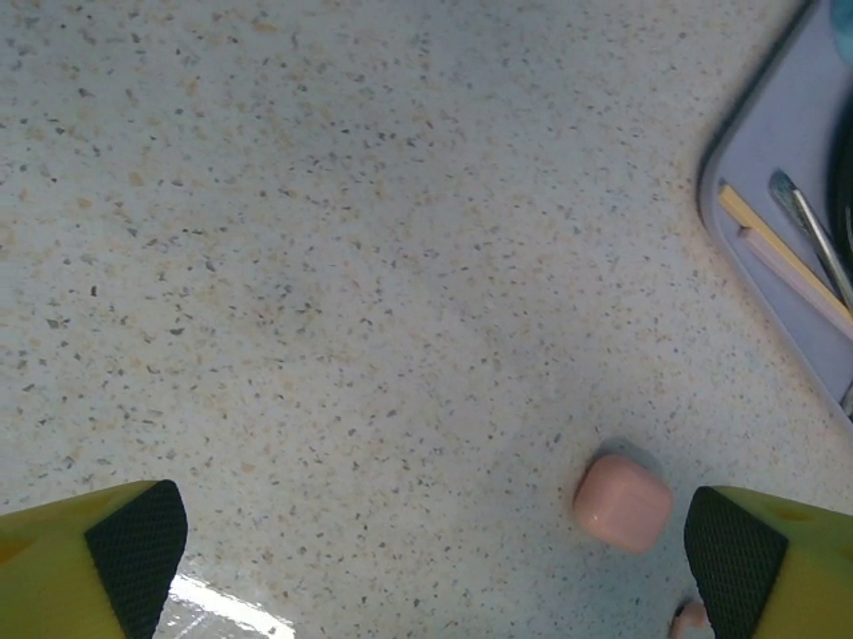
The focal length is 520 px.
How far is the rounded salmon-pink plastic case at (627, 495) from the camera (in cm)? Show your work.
Real size ≈ 4.4 cm
Edge pixels: (600, 539), (645, 468)
Size in the image = sqrt((645 - 600)^2 + (539 - 468)^2) = 84 px
Depth = focal length * real size / size in the image = 520 * 4.4 / 84 = 27.2 cm
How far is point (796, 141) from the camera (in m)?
0.307
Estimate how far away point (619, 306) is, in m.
0.272
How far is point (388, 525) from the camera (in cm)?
23.2
